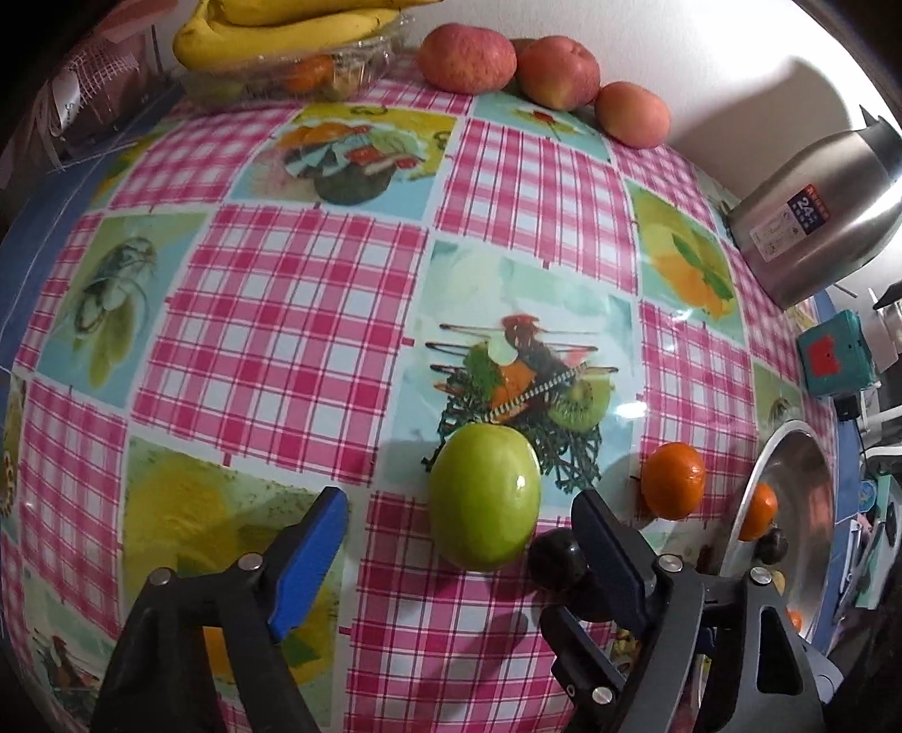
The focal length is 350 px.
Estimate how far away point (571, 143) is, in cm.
20.4
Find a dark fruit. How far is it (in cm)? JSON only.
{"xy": [556, 563], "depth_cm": 11.6}
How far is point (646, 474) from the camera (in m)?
0.14
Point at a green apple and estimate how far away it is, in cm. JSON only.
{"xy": [486, 477], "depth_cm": 10.2}
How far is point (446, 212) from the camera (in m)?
0.16
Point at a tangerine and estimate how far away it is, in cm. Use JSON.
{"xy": [671, 482], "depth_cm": 12.4}
